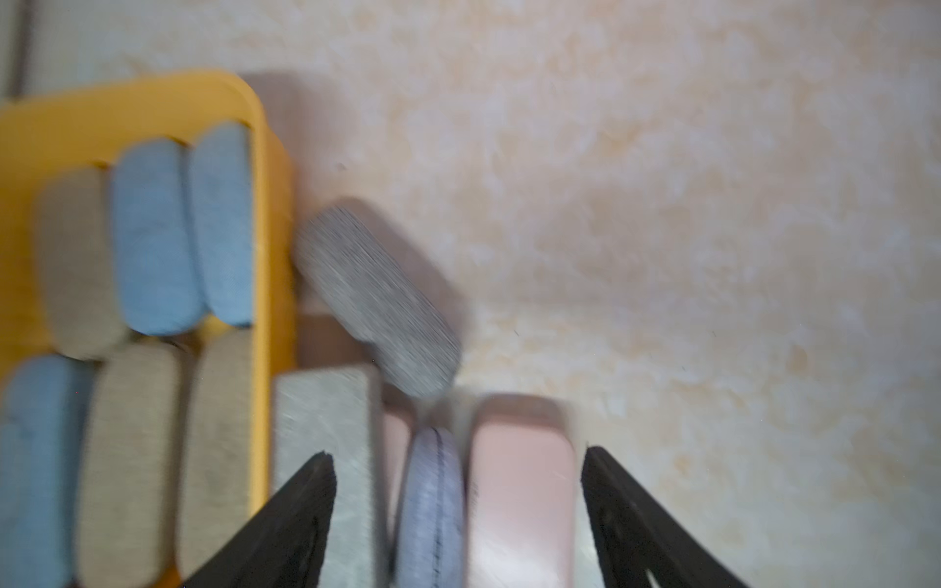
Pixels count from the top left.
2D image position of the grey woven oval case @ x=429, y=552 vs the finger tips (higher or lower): lower
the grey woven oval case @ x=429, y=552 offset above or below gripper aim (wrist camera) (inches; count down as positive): 4.9
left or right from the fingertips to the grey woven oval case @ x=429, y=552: left
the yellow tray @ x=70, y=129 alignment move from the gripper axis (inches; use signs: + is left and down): [12.6, -3.0]
